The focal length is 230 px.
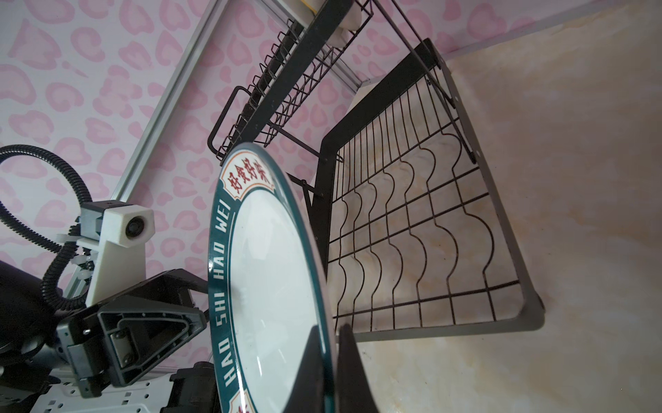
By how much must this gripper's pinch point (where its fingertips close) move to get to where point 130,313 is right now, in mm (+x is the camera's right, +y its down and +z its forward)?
(-156, 27, 88)

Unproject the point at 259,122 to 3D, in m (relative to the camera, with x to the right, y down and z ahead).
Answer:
(-0.081, -0.094, 0.273)

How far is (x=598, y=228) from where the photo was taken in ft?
0.629

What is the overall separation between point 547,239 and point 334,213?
0.318 m

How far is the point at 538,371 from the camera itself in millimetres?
187

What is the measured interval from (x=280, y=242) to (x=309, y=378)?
0.087 meters

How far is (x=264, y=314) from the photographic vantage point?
169 mm

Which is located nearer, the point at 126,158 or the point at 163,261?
the point at 126,158

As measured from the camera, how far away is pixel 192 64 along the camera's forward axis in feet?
1.763

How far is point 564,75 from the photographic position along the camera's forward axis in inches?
10.22

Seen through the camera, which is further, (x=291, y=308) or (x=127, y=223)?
(x=127, y=223)

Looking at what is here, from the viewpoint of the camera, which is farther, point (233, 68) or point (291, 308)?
point (233, 68)

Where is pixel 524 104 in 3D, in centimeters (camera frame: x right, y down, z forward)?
(23.8, -11.8, 28.1)

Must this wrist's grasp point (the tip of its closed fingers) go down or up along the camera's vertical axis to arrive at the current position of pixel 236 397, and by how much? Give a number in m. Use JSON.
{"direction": "down", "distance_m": 0.095}

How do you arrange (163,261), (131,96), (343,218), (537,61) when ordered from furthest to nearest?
(163,261) > (131,96) > (343,218) > (537,61)

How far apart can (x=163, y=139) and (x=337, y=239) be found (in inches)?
20.00

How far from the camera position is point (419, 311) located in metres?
0.257

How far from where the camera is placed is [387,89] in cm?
45.1

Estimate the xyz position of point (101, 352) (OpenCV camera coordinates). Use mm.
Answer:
(-183, 109, 186)

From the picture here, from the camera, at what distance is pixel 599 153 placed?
0.688 ft

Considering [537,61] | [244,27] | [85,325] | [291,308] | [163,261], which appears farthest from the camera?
[163,261]

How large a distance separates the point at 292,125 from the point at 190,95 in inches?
10.71

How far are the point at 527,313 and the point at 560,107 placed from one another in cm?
22.5

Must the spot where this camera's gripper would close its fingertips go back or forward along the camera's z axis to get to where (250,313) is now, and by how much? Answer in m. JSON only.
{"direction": "forward", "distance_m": 0.094}

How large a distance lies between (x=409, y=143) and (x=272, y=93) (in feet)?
0.777

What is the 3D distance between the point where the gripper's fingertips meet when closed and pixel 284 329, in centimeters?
6.0

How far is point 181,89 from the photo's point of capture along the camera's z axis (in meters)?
0.540
